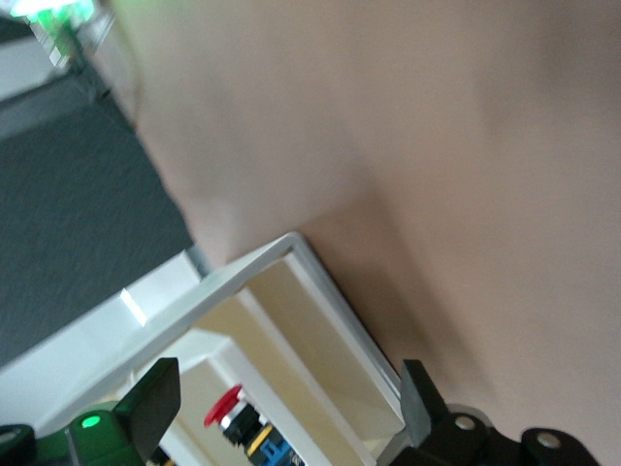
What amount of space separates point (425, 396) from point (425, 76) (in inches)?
6.57

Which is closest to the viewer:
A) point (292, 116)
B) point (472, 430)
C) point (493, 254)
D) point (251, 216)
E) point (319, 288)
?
point (472, 430)

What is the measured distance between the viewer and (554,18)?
15.2 centimetres

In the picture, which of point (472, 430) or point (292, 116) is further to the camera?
point (292, 116)

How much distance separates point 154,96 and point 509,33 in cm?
47.7

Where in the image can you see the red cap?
[225,408]

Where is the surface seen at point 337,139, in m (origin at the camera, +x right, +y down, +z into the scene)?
(0.018, -0.076, 0.291)

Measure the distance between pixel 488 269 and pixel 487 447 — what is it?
0.17 m

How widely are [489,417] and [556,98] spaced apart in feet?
0.98

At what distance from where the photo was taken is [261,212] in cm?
47.0

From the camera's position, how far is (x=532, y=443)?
3.72 inches

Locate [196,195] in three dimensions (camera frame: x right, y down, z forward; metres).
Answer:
(-0.194, -0.069, 0.621)

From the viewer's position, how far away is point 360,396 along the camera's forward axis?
0.52m

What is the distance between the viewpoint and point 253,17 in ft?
0.93

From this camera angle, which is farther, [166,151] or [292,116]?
[166,151]

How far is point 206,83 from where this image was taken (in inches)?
15.42

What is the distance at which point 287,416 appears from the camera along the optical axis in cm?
28.1

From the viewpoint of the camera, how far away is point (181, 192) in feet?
2.21
